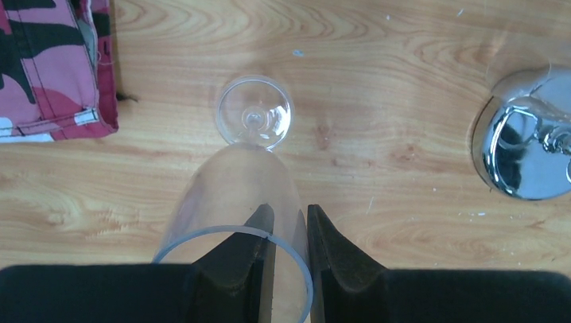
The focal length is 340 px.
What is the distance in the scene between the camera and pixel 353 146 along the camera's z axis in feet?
1.10

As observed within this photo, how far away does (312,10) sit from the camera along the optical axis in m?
0.28

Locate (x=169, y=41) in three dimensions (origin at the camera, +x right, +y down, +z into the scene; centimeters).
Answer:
(-9.6, -10.0, 28.6)

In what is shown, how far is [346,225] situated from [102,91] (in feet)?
0.87

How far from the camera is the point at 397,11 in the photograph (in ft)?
0.95

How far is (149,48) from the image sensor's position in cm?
28.7

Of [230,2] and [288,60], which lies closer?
[230,2]

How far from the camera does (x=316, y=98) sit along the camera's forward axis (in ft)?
1.03

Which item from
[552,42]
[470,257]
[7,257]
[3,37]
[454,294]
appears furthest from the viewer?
[470,257]

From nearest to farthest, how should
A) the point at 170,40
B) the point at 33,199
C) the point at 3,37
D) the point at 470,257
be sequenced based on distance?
the point at 3,37, the point at 170,40, the point at 33,199, the point at 470,257

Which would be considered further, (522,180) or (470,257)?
(470,257)

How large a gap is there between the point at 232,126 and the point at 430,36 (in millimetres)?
194

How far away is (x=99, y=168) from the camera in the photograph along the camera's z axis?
32.6cm

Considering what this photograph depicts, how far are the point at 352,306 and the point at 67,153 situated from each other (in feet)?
1.13

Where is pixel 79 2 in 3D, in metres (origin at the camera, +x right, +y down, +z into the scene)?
(-0.143, -0.111, 0.240)

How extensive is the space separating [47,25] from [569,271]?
604 mm

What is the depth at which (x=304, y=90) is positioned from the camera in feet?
1.02

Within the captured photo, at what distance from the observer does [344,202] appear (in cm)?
36.0

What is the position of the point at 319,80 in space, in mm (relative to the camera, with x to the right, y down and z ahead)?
(30, -72, 308)

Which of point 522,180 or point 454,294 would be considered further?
point 522,180

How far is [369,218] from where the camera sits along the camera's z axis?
1.214 ft

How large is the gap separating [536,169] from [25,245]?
0.53 meters

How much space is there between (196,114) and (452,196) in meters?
0.28
